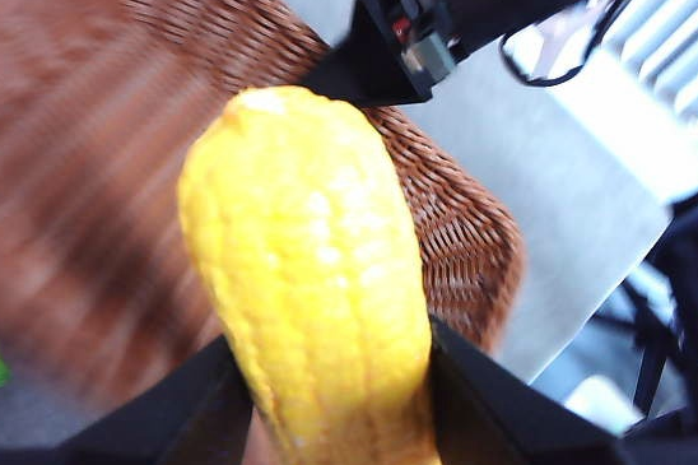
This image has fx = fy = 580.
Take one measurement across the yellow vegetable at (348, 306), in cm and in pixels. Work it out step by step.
Physical size ≈ 4.6 cm
Edge pixels: (230, 346), (421, 282)
Size in pixels = √((421 − 230)² + (346 − 282)²) = 201 px
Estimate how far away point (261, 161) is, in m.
0.112
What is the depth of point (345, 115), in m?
0.123
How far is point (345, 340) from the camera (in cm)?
12.3
